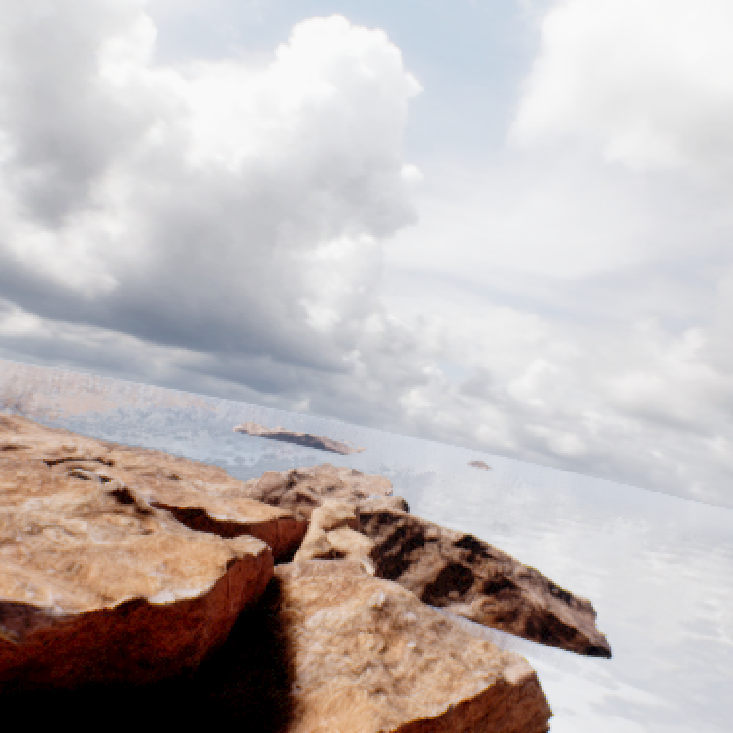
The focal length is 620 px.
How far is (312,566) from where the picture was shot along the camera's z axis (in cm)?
6465

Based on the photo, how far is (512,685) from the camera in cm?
4661

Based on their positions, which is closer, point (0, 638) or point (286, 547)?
point (0, 638)

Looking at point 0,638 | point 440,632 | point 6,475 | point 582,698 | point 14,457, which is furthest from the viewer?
point 14,457

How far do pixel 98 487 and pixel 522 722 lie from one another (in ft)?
145

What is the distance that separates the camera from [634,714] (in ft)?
208

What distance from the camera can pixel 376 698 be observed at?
4290 centimetres

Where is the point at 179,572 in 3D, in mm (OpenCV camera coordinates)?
(-12847, 14243, 42952)

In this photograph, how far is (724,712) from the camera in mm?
68881

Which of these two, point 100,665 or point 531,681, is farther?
point 531,681

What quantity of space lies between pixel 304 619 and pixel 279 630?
2.73 m

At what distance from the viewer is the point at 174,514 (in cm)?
6877

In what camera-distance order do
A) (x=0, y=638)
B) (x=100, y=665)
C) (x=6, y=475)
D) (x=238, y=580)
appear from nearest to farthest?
(x=0, y=638) < (x=100, y=665) < (x=238, y=580) < (x=6, y=475)

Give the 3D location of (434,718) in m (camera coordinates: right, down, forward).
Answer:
(4.40, 23.13, 41.49)

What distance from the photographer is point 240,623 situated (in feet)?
186

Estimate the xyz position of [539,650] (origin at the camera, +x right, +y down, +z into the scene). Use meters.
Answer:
(20.52, 34.00, 75.43)

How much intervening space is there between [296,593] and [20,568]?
95.8 ft

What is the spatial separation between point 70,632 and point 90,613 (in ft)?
4.16

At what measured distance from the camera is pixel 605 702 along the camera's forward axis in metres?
64.6

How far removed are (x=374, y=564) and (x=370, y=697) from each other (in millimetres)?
31743

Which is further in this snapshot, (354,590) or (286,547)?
(286,547)

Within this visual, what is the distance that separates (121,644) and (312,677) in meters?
15.3

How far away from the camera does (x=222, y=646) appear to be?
164 feet
